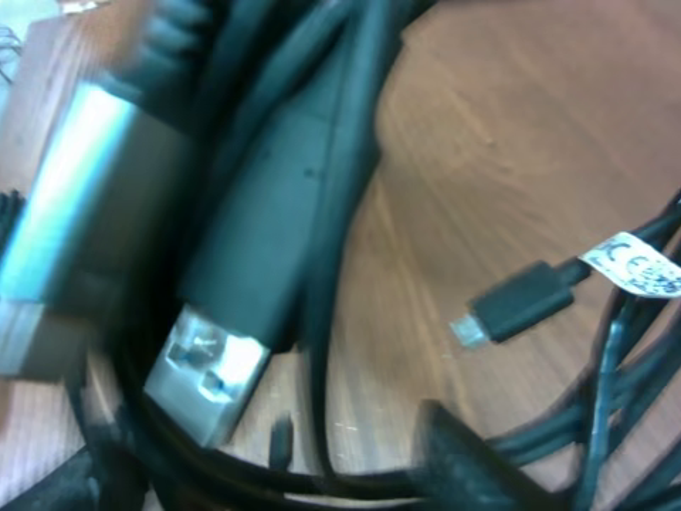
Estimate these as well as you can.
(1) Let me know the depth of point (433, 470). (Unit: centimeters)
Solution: about 8.4 centimeters
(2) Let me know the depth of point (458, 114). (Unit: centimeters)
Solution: about 50.8 centimeters
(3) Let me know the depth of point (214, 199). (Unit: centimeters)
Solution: about 8.6 centimeters
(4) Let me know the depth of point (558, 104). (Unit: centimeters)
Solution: about 50.9 centimeters
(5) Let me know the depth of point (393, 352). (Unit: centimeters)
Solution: about 35.9 centimeters
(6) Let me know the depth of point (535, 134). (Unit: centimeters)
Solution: about 48.5 centimeters
